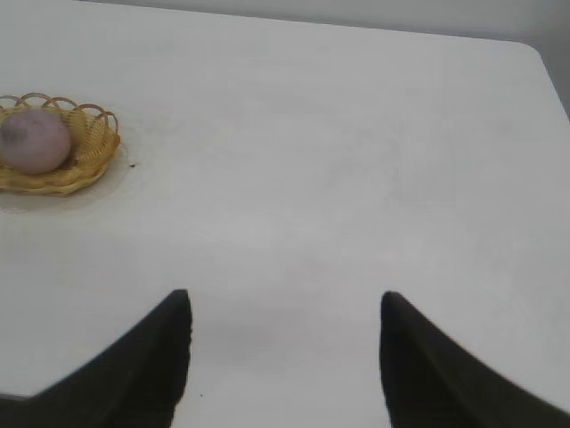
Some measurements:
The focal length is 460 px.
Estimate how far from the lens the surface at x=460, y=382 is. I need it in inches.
Looks like 3.1 inches.
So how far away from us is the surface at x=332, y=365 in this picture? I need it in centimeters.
The depth is 33.1 centimeters.
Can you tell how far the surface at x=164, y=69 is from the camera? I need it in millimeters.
Around 571 millimeters.
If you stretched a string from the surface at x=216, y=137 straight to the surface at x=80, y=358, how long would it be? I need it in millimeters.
Roughly 253 millimeters.
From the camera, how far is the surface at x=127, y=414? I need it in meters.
It's roughly 0.077 meters from the lens.
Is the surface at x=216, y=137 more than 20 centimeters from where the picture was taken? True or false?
true
